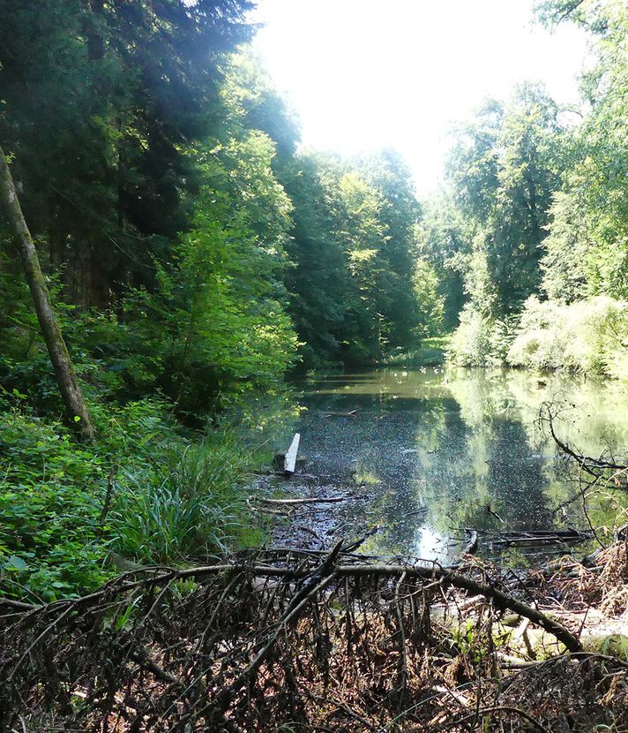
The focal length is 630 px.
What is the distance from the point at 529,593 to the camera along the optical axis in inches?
84.6

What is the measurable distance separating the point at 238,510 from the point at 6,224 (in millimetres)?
5772

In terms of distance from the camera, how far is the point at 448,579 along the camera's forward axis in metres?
1.94

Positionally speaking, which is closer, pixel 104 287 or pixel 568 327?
pixel 104 287

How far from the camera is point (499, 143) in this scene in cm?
3747

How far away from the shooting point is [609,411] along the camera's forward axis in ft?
44.5

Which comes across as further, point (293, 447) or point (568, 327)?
point (568, 327)

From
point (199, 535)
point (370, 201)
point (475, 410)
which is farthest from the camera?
point (370, 201)

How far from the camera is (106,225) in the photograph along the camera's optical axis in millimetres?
11172

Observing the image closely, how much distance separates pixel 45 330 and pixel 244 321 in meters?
4.52

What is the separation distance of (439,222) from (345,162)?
8.60 metres

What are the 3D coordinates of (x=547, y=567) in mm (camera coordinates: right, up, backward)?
(1448, -1246, -3924)

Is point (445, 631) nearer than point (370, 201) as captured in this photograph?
Yes

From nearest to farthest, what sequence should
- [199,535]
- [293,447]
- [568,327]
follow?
1. [199,535]
2. [293,447]
3. [568,327]

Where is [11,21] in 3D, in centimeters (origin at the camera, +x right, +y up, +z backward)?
(-364, 414, -760)

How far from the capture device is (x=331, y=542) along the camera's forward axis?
214 inches

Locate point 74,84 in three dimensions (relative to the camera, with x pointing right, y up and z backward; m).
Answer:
(-3.35, 3.94, -8.84)

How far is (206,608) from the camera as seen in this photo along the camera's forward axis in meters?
1.85

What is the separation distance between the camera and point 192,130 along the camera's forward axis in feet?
39.8

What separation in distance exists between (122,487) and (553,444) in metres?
7.93

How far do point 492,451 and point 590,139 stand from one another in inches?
448

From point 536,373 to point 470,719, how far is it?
26.6m

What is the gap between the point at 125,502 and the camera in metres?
4.49
